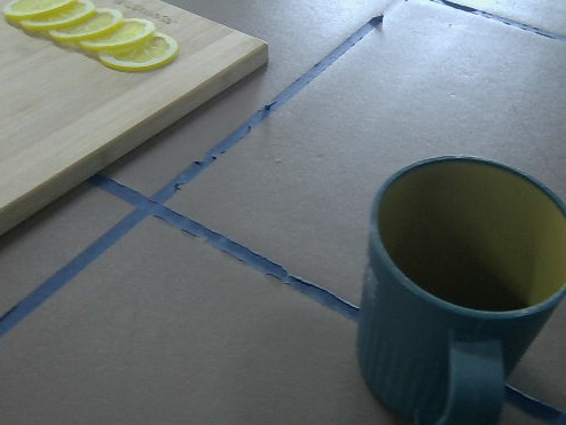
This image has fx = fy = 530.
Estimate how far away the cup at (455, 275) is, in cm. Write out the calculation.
Physical span ≈ 11.9 cm
Opposite edges: (384, 402), (515, 169)
Span in pixels = √((515 - 384)² + (402 - 169)²) = 267 px
Distance from the camera = focal length × physical span / span in pixels = 530 × 11.9 / 267 = 23.6 cm
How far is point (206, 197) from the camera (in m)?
0.33
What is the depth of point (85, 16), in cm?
43.8
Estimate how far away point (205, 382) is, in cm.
25.0
